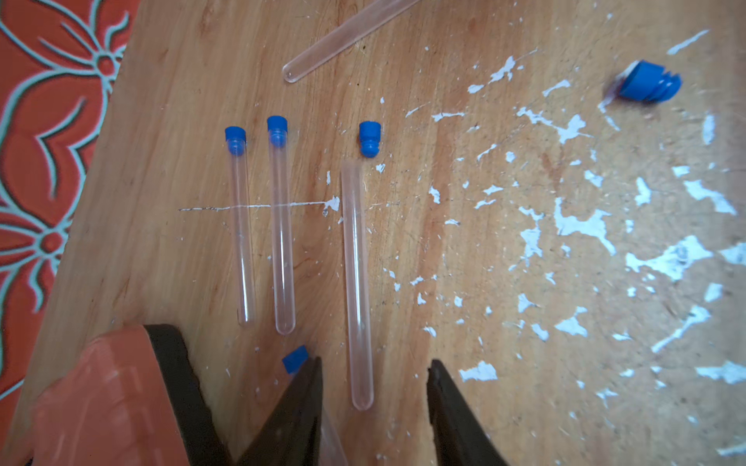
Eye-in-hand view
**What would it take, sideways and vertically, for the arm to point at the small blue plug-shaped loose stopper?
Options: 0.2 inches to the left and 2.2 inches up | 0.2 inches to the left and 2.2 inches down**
0.2 inches to the left and 2.2 inches up

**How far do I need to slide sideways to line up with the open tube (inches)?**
0.6 inches to the left

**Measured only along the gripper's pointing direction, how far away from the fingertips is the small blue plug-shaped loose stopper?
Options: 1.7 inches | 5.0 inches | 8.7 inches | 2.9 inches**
5.0 inches

